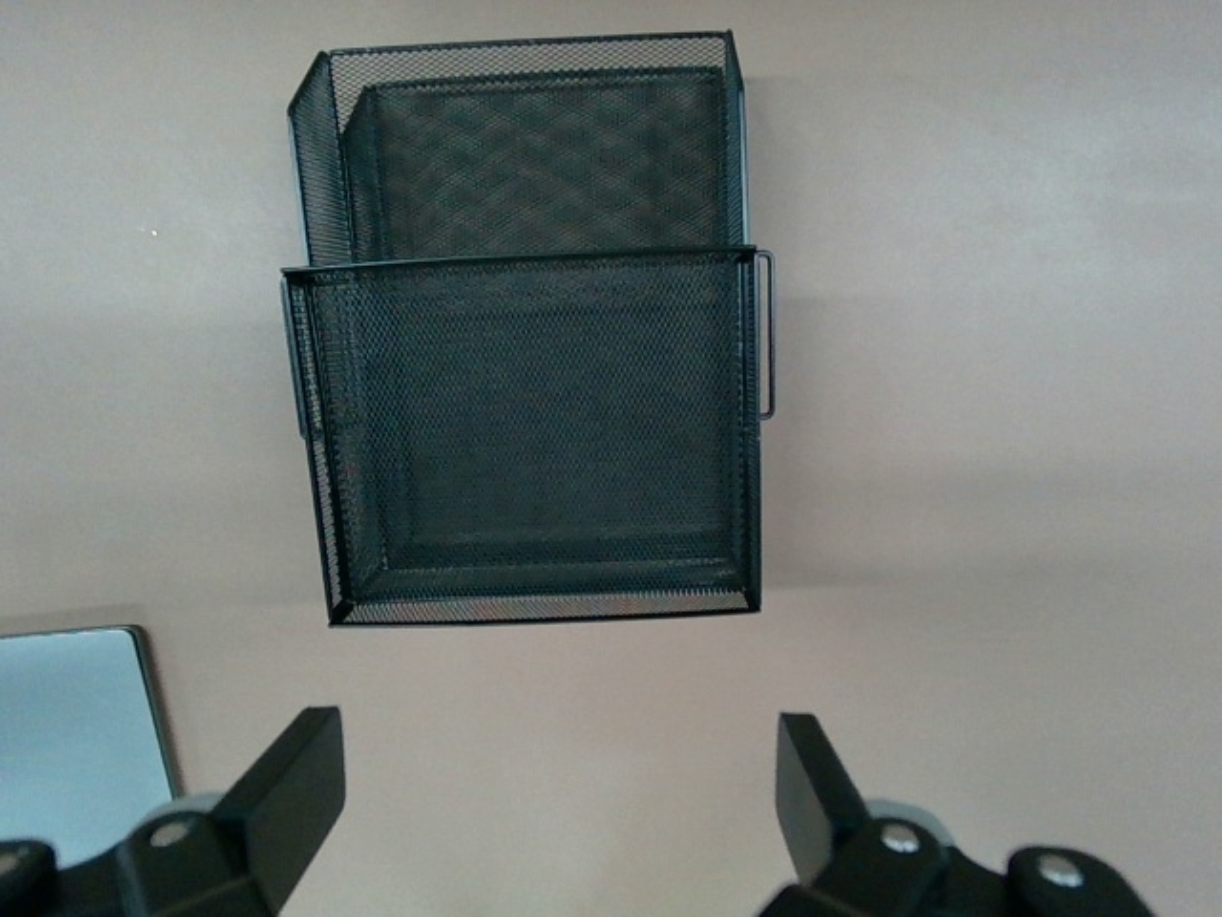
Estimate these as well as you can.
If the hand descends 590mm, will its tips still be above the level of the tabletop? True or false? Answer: false
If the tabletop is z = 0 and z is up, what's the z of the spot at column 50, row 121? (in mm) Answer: 0mm
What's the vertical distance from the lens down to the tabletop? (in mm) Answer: 542mm
